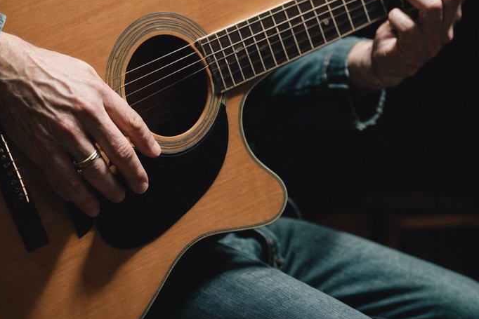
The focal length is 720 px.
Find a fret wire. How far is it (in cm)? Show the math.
Position in the image: (234, 56)
Opposite edges: (227, 28), (239, 82)
Apparent span = √((239 - 227)² + (82 - 28)²) = 55 px
Actual span ≈ 5.6 cm
Depth = focal length · actual span / apparent span = 720 · 5.6 / 55 = 73.3 cm
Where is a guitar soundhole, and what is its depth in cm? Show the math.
Position in the image: (166, 85)
Opposite edges: (157, 36), (176, 134)
Apparent span = √((176 - 157)² + (134 - 36)²) = 100 px
Actual span ≈ 10.4 cm
Depth = focal length · actual span / apparent span = 720 · 10.4 / 100 = 74.9 cm
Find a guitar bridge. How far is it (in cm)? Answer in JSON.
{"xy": [10, 179], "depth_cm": 65.2}
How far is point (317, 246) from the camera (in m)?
0.876
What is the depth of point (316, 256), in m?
0.866
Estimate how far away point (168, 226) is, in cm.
69.9
